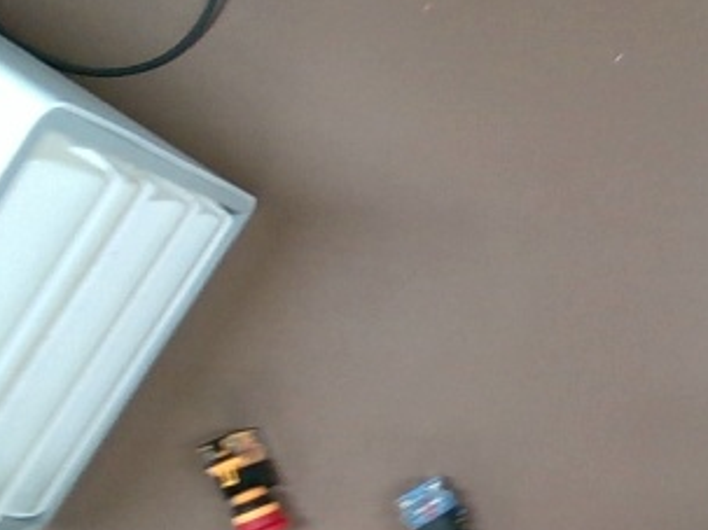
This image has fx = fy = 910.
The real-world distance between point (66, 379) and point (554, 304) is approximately 318 millimetres.
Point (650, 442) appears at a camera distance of 601 millimetres.
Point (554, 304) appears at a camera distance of 620 millimetres.
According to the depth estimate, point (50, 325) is 503 millimetres from the camera.
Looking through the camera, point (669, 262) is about 609 millimetres away.
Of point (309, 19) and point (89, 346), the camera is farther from point (309, 19).
